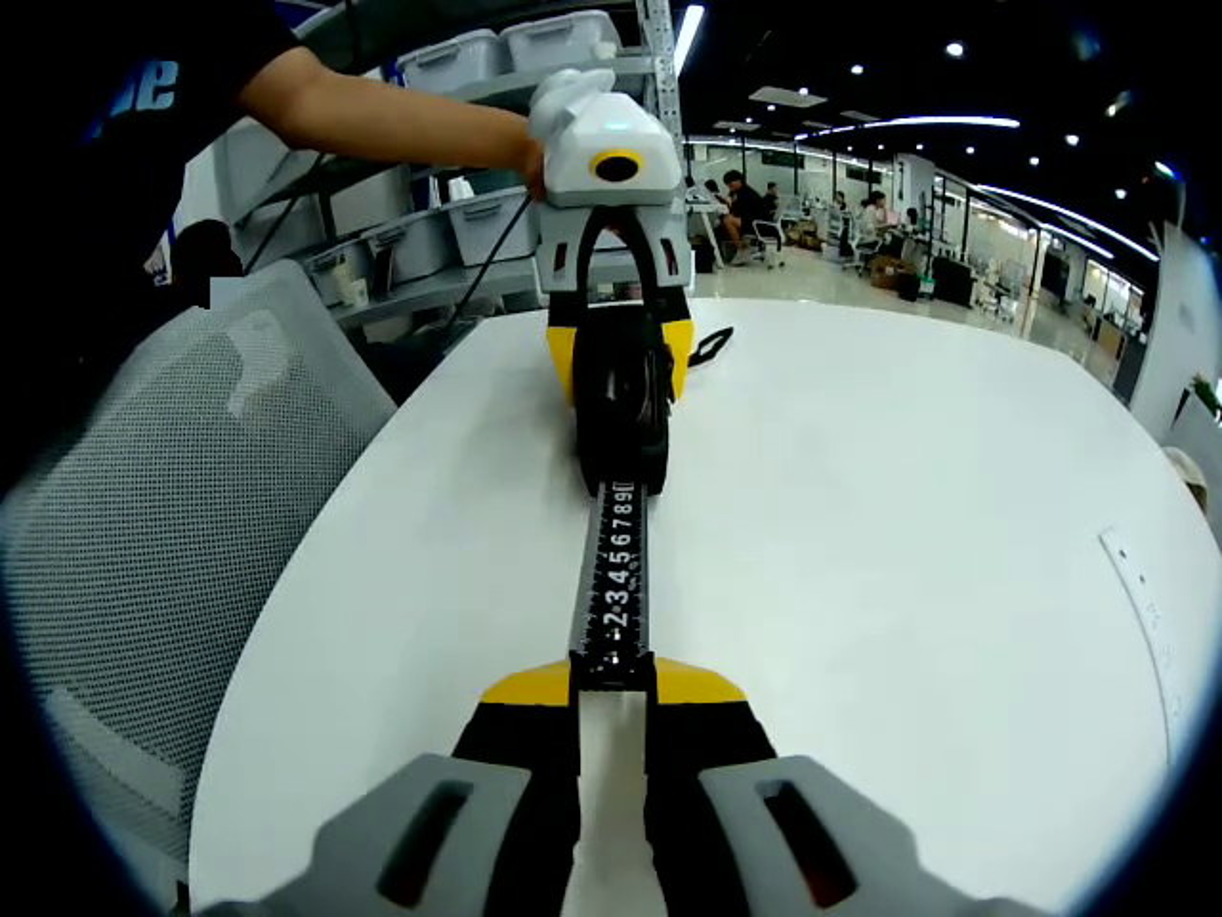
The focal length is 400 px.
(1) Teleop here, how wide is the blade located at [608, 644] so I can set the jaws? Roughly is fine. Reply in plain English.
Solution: Approximately 1 inch.
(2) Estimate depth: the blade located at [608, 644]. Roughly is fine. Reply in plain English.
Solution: I'd say 5 inches.
